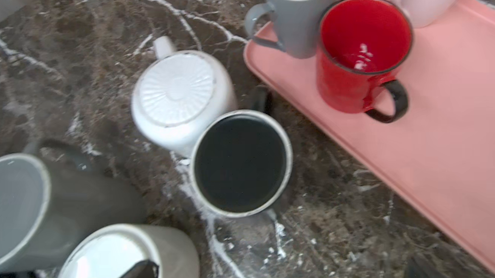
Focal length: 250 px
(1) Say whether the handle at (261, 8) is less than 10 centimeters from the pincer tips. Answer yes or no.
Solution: no
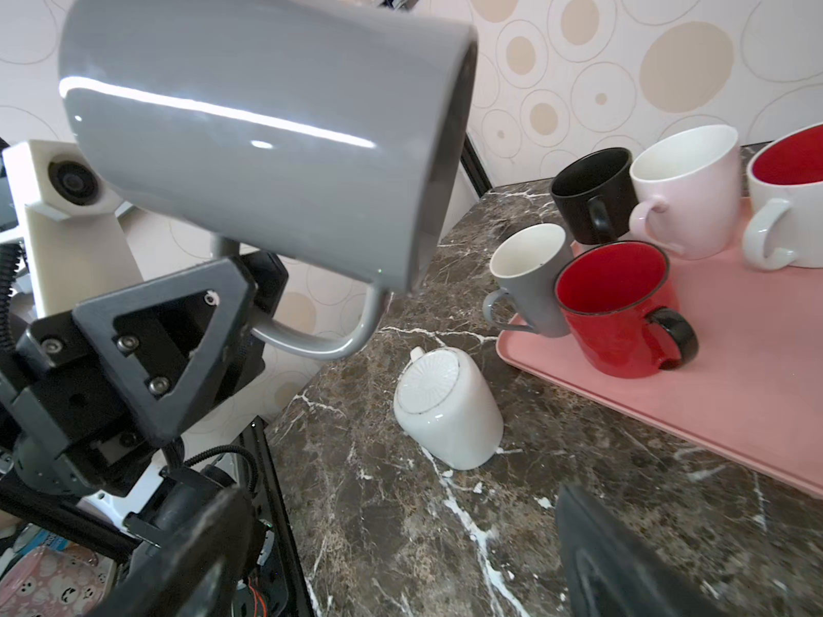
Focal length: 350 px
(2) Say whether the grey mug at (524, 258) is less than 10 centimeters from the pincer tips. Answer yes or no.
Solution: no
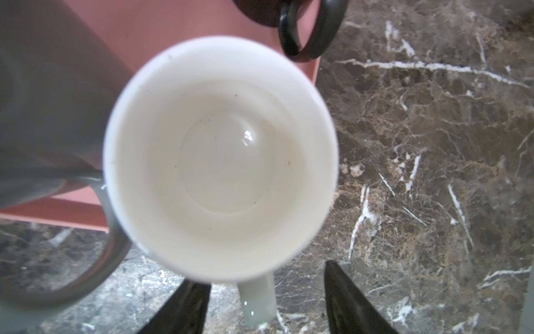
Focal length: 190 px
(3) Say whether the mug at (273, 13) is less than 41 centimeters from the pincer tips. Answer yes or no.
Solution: yes
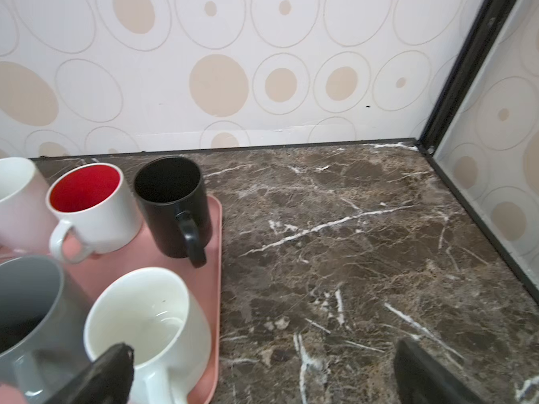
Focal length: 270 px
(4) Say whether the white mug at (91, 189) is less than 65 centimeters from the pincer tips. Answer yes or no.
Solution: yes
